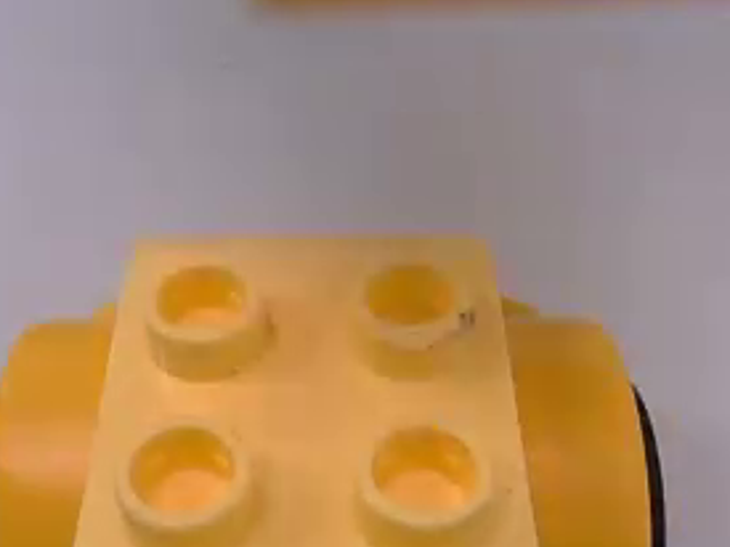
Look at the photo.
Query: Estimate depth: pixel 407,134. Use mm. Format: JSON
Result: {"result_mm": 168}
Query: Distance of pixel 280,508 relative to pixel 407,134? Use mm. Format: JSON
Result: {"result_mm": 104}
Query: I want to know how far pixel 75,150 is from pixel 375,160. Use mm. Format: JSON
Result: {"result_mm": 48}
